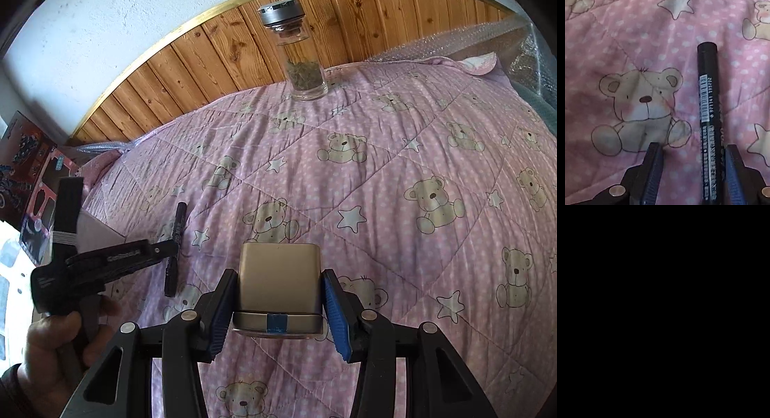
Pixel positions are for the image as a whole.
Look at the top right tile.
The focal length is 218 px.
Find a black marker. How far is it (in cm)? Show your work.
Pixel: (710, 150)
Endpoints: (701, 151), (724, 151)
Size in pixels = 724 − 701 = 23 px
Actual size ≈ 1.3 cm
Depth = focal length × actual size ÷ size in pixels = 218 × 1.3 ÷ 23 = 12.3 cm
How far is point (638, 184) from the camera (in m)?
0.082
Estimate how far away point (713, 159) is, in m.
0.118
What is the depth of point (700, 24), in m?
0.157
